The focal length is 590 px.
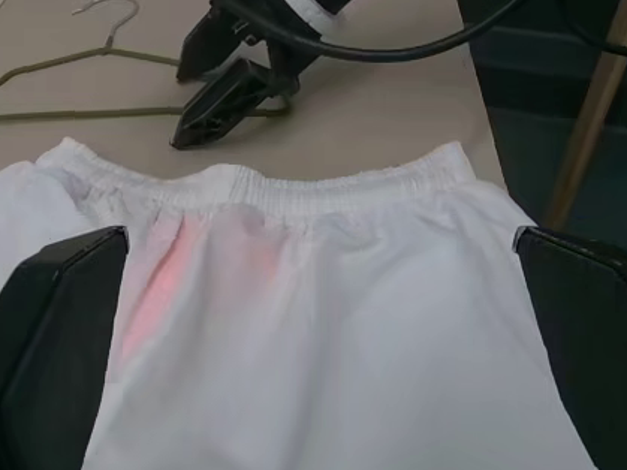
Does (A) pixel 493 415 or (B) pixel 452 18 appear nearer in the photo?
(A) pixel 493 415

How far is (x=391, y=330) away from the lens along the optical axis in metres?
0.252

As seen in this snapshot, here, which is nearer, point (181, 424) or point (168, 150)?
point (181, 424)

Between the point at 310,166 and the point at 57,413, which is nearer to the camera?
the point at 57,413

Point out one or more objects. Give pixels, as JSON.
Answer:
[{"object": "wire hanger", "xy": [12, 96]}]

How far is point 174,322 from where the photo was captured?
254 mm

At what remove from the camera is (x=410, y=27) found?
0.423 metres

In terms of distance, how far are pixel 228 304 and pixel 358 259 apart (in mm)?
63

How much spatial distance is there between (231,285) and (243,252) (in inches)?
0.77

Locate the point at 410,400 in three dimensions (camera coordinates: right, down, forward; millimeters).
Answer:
(37, 64, 232)

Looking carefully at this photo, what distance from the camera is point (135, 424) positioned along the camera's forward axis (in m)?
0.224

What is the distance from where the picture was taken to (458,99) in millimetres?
365

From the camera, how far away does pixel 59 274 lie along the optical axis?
0.244 ft

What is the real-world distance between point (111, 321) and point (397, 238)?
204 mm

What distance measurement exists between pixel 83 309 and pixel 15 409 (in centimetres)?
2.0

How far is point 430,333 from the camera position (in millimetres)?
251

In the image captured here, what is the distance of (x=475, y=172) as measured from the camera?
1.064ft

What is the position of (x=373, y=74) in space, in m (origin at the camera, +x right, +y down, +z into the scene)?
(0.039, -0.105, 0.386)
